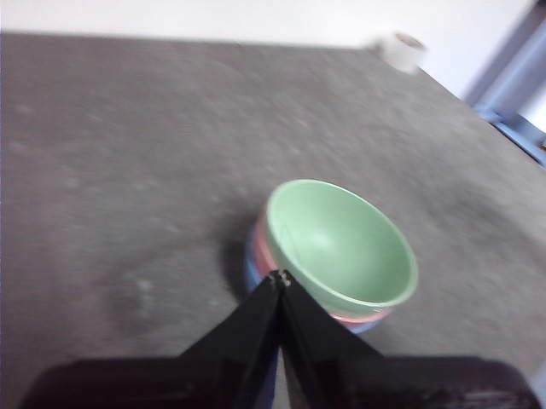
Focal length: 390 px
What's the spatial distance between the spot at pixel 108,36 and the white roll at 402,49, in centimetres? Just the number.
72.1
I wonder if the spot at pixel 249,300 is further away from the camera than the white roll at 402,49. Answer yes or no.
No
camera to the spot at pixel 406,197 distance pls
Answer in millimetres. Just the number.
637
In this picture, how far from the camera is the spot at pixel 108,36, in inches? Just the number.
26.6
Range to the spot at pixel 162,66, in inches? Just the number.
26.7
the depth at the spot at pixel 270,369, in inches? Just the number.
4.3
